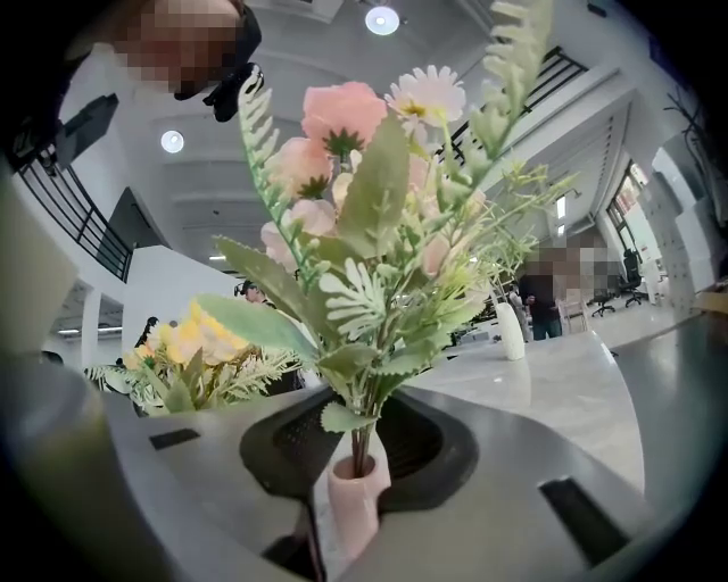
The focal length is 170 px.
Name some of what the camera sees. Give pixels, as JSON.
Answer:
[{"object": "small pink vase", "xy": [356, 506]}]

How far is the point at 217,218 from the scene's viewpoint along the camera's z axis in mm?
3715

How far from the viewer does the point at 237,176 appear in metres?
3.06

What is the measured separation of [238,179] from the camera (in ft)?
10.21

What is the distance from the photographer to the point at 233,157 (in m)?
2.65

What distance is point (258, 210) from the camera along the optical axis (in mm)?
4040
